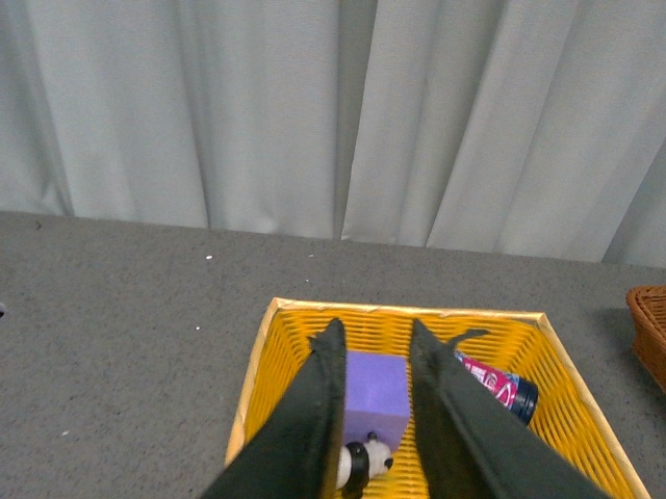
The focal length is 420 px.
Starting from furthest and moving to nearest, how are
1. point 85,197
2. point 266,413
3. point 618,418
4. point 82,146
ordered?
point 85,197 → point 82,146 → point 618,418 → point 266,413

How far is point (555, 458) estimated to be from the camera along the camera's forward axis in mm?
60

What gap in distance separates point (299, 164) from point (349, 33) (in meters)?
0.165

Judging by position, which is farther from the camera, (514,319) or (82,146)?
(82,146)

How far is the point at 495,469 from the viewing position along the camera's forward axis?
0.197 feet

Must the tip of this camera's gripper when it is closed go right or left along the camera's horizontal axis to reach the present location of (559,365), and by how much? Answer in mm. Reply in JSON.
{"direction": "right", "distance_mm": 197}

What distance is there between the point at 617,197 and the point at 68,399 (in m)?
0.685

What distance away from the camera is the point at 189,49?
1.568 ft

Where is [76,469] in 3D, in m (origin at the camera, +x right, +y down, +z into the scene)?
(-0.207, 0.173, 0.332)

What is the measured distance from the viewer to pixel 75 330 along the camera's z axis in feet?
1.467

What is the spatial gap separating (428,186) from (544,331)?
24.1 centimetres

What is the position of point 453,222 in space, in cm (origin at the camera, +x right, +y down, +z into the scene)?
(16.9, -4.6, 58.1)

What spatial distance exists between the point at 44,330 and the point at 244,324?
213 millimetres

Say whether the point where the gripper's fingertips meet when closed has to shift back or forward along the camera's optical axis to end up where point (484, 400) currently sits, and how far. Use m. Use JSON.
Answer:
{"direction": "back", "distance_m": 0.031}

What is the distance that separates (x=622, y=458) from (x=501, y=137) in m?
0.351

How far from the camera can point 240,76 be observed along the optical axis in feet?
1.588

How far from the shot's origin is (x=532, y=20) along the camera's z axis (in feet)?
1.379

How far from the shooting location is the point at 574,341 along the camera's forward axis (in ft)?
1.585

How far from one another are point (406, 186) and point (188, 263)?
0.307 m

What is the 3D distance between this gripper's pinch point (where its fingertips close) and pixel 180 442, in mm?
324

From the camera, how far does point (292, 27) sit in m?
0.445

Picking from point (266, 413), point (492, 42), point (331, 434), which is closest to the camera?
point (331, 434)

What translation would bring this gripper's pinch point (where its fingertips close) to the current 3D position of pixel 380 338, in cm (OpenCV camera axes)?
(3.9, 6.6, 32.3)

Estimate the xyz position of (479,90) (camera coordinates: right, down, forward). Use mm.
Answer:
(165, -186, 464)

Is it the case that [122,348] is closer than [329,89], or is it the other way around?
[122,348]

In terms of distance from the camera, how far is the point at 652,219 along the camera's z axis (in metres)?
0.589

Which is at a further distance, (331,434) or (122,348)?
(122,348)
